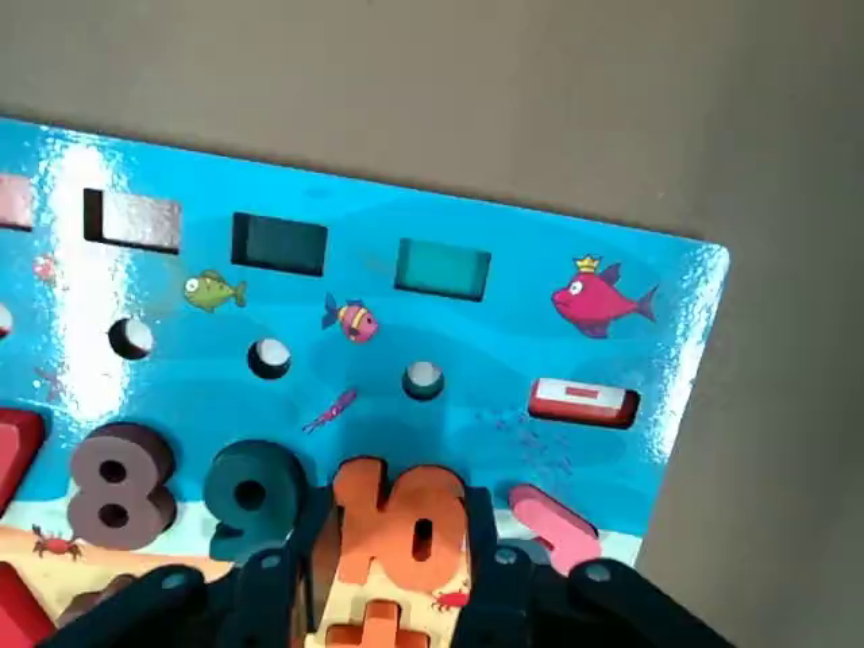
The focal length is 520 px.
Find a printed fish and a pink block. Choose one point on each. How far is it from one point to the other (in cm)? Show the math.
Printed fish: at (358, 323), depth ≈ 15.4 cm
Pink block: at (571, 540), depth ≈ 16.5 cm
Gap across the image ≈ 9.5 cm
Depth gap = 16.5 − 15.4 = 1.1 cm
Distance = √(gap across the image² + depth gap²) = √(9.5² + 1.1²) = 9.6 cm
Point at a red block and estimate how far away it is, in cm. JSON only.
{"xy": [22, 428], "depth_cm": 15.2}
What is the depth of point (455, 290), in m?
0.153
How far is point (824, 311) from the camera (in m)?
0.159
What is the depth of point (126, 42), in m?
0.134
